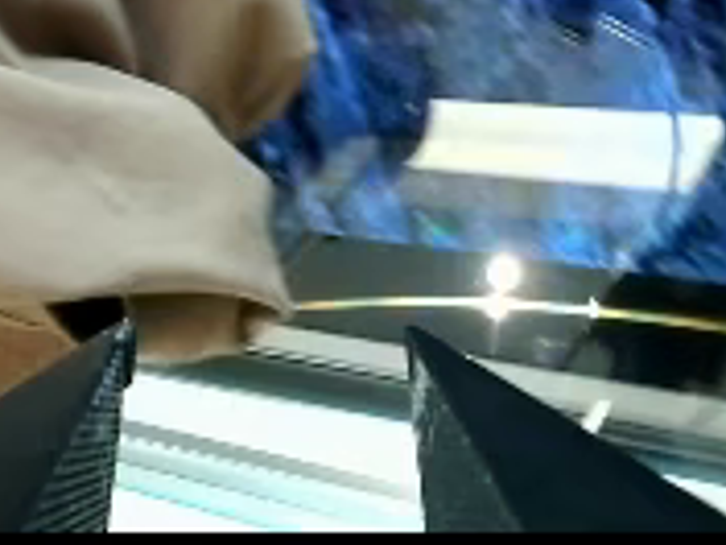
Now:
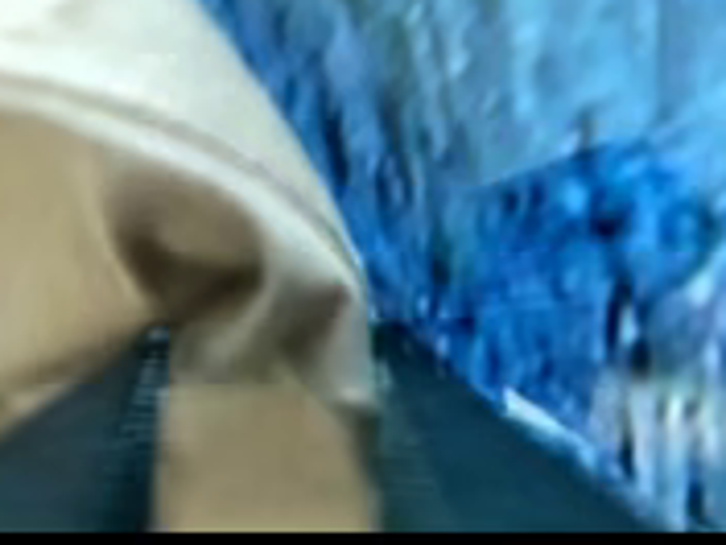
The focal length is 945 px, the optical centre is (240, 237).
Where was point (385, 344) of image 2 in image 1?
on the gripper
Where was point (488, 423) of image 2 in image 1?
on the gripper
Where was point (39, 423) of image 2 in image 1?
on the gripper
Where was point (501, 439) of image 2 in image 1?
on the gripper
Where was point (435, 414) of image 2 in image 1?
on the gripper
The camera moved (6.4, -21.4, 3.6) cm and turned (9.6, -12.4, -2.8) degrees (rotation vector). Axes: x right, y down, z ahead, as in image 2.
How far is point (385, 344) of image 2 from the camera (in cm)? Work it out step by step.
Match in image 1: it moves with the camera, so can't triangulate
Depth ~ 15.4 cm
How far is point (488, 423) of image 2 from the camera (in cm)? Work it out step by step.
Match in image 1: it moves with the camera, so can't triangulate
Depth ~ 12.5 cm
